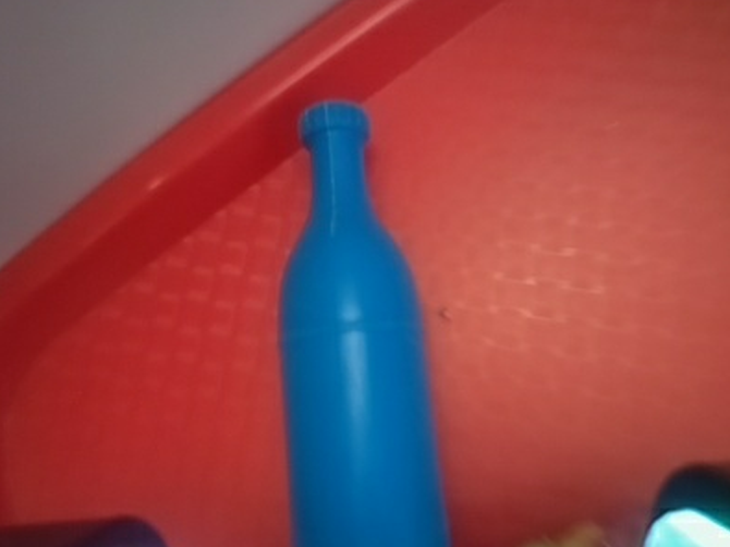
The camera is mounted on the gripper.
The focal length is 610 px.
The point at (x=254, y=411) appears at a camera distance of 18.3 cm.
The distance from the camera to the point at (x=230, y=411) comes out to 18.5 cm.
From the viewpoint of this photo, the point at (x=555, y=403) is 16.8 cm away.
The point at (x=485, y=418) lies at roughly 17.1 cm from the camera.
